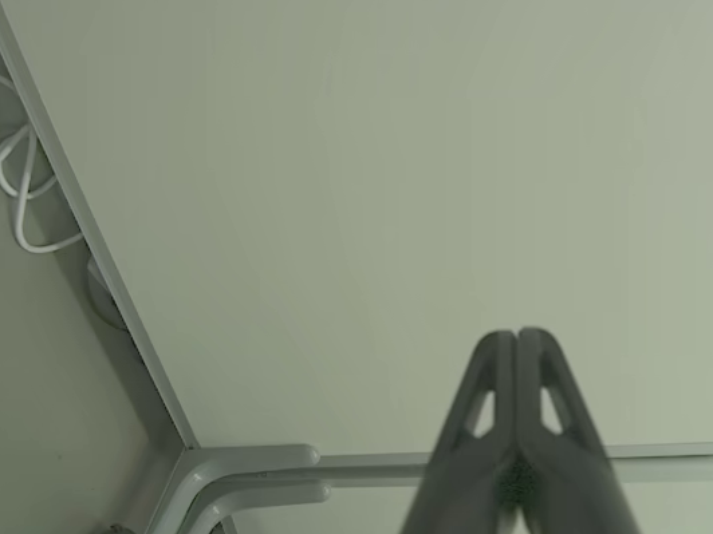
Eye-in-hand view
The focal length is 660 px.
Which has the larger depth value, the point at (20, 458) or the point at (712, 59)?
The point at (20, 458).
How far off is the point at (475, 10) from whoever took this picture?
~60.0cm.
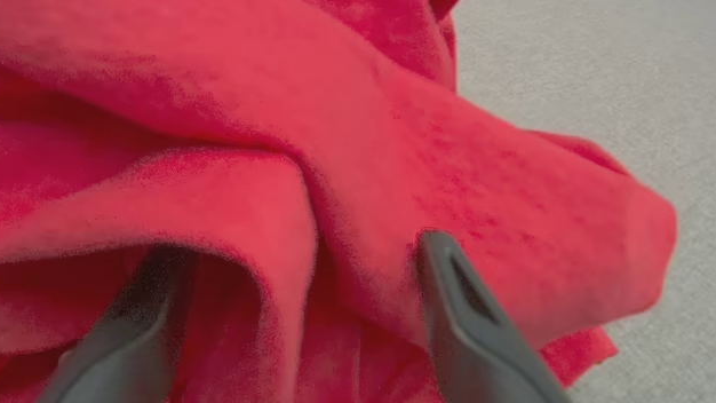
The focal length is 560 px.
Which has the larger depth value, the point at (270, 124) or the point at (674, 135)?
The point at (674, 135).
How far off is the point at (464, 366) from whoever took this picture?
~8.0cm.
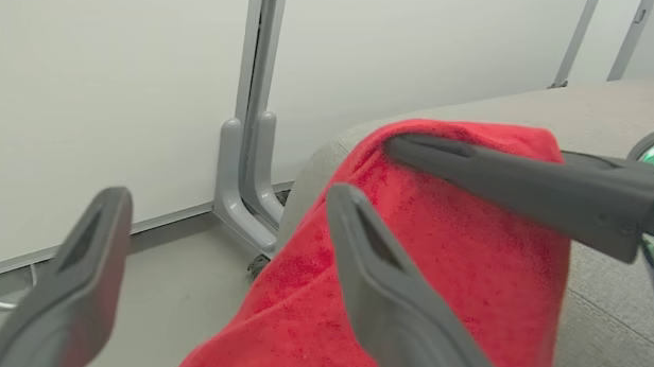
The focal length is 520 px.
Which has the larger depth value, the point at (171, 185) or the point at (83, 185)?
The point at (171, 185).
How far off is the point at (177, 18) from whoever took this picture?
~71.3cm.
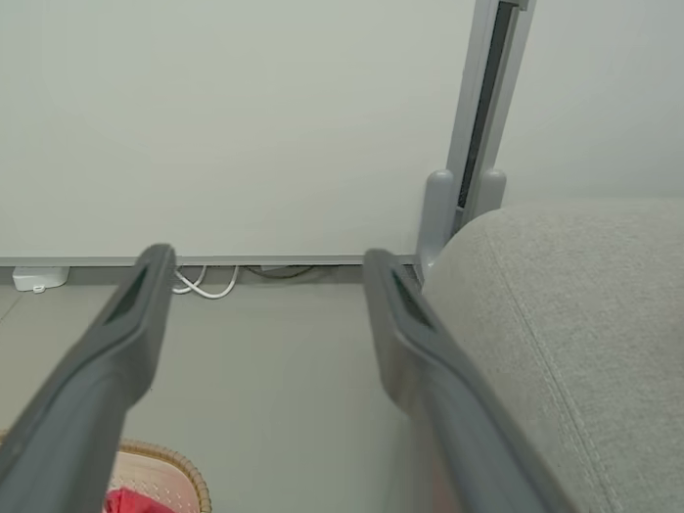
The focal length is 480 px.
Which has the larger depth value, the point at (383, 153) or the point at (487, 258)?
The point at (383, 153).
How far off is the point at (130, 60) from whoever took this picture?
~61.2cm.
